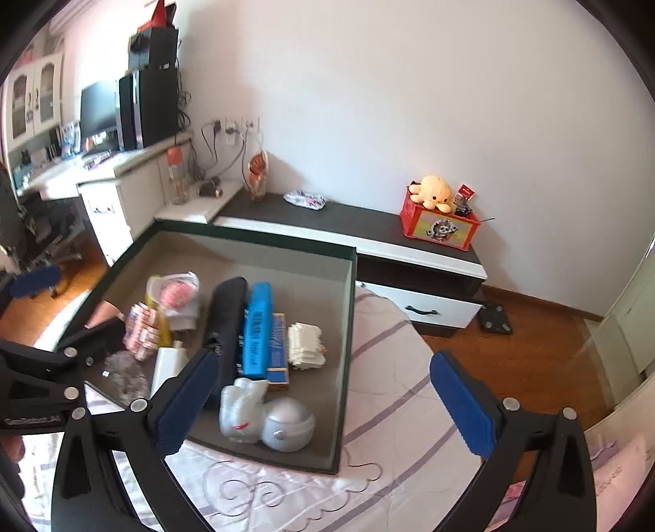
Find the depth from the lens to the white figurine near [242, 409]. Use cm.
The distance between the lens and the white figurine near [242, 409] is 15.2 centimetres.
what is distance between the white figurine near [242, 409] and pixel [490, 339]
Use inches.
Pixel [490, 339] lies at a distance from the white figurine near [242, 409] of about 57.7 inches.
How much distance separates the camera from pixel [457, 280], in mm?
Pixel [457, 280] sits 1024 millimetres from the camera.
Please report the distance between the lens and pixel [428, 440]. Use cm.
Pixel [428, 440] is at a depth of 18.3 centimetres.
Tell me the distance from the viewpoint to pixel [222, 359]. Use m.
Seen from the camera, pixel [222, 359] lies at a depth of 0.197 metres.
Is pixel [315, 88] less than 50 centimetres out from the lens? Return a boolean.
False
